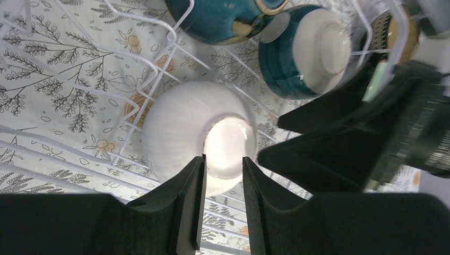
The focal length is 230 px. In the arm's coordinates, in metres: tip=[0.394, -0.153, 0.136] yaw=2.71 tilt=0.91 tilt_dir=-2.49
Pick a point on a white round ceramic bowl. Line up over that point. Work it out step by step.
White round ceramic bowl: at (200, 121)
Spot straight below the gripper: (199, 149)
Error right in the picture ~ 0.003 m
Error up in the picture ~ 0.021 m
Picture right, in the arm's axes = (cos(yaw), sin(yaw)) = (cos(2.71), sin(2.71)) = (-0.908, 0.418)
Picture up, in the arm's axes = (-sin(yaw), cos(yaw)) = (-0.418, -0.908)
Move = error right * picture right + error up * picture up = 0.003 * (-0.908, 0.418) + 0.021 * (-0.418, -0.908) = (-0.012, -0.018) m
New position = tip + move = (0.394, -0.153) + (-0.012, -0.018) = (0.382, -0.171) m
Distance to move = sqrt((-0.012)**2 + (-0.018)**2) = 0.022 m
Lined up to begin with (within 0.02 m)? 0.022 >= 0.02, so no
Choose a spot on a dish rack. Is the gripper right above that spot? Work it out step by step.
Dish rack: at (33, 146)
Spot straight below the gripper: (199, 149)
Error right in the picture ~ -0.117 m
Error up in the picture ~ -0.001 m
Picture right, in the arm's axes = (cos(yaw), sin(yaw)) = (cos(2.71), sin(2.71)) = (-0.908, 0.418)
Picture up, in the arm's axes = (-sin(yaw), cos(yaw)) = (-0.418, -0.908)
Move = error right * picture right + error up * picture up = -0.117 * (-0.908, 0.418) + (-0.001) * (-0.418, -0.908) = (0.107, -0.048) m
New position = tip + move = (0.394, -0.153) + (0.107, -0.048) = (0.501, -0.201) m
Distance to move = sqrt(0.107**2 + (-0.048)**2) = 0.117 m
Lined up (within 0.02 m)? 0.117 >= 0.02, so no
